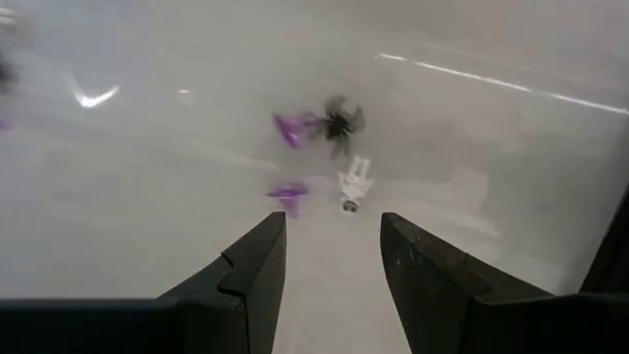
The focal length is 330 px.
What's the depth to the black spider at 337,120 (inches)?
7.6 in

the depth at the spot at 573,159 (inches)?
7.2 in

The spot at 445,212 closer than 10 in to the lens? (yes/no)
yes

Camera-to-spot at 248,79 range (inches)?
7.7 in

